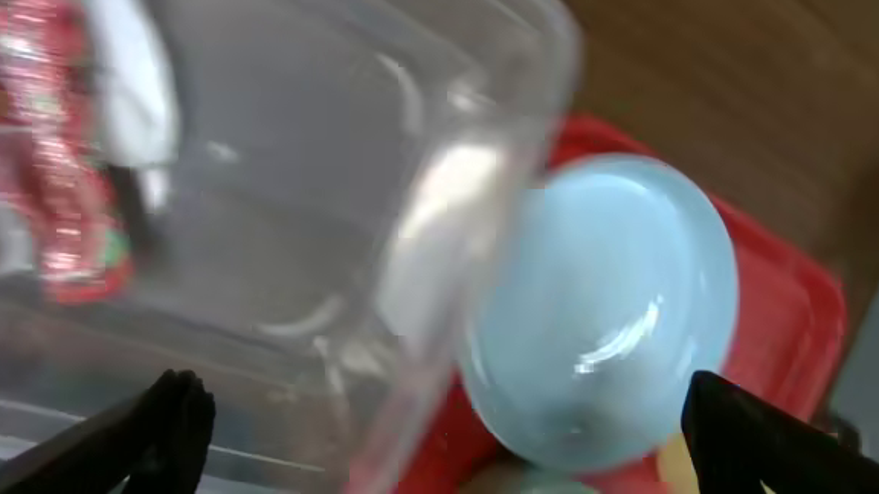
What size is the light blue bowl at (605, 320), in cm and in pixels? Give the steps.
Real size ~ 18.7 cm
Edges: (542, 465), (673, 171)
Apparent size = sqrt((673 - 542)**2 + (465 - 171)**2) = 322 px
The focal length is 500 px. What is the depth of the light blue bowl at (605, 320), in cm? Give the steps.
Depth = focal length * real size / apparent size = 500 * 18.7 / 322 = 29.0 cm
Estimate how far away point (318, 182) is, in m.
0.246
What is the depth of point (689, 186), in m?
0.288
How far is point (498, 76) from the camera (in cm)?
26.7
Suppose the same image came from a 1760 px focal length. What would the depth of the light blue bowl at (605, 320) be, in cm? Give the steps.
Depth = focal length * real size / apparent size = 1760 * 18.7 / 322 = 102.2 cm
